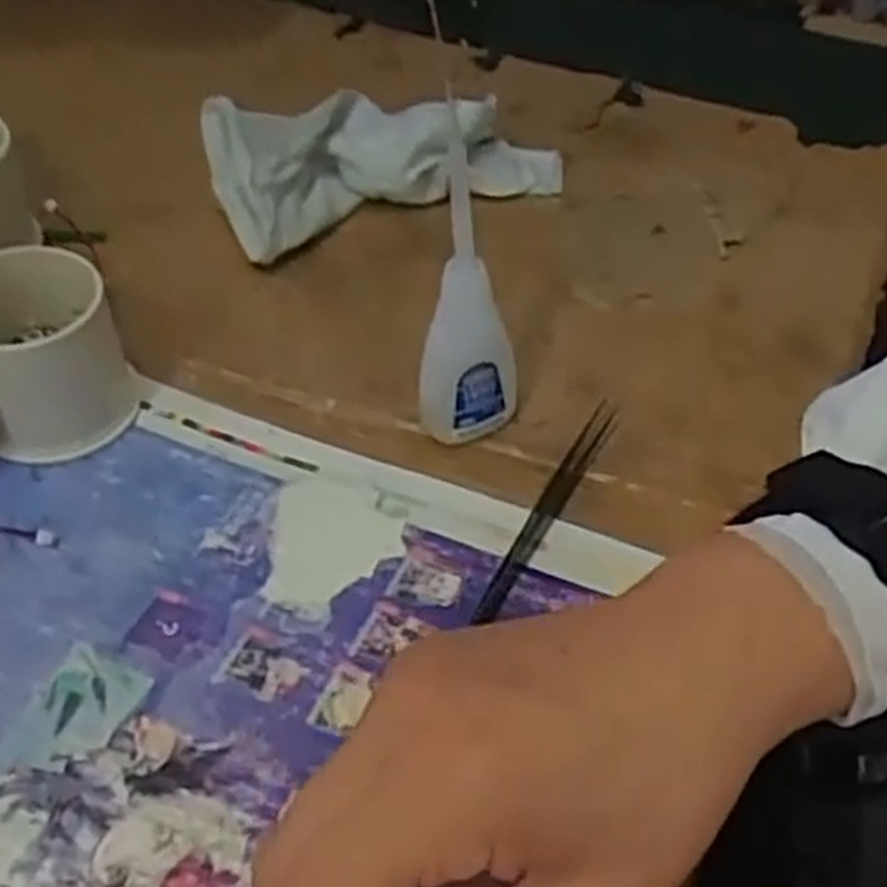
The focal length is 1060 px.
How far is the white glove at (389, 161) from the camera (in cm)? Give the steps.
Edges: (233, 230), (558, 152)
Actual span ≈ 14.8 cm
Apparent span = √((558 - 233)² + (230 - 152)²) = 334 px
Distance from the camera = focal length × actual span / apparent span = 1060 × 14.8 / 334 = 47.0 cm
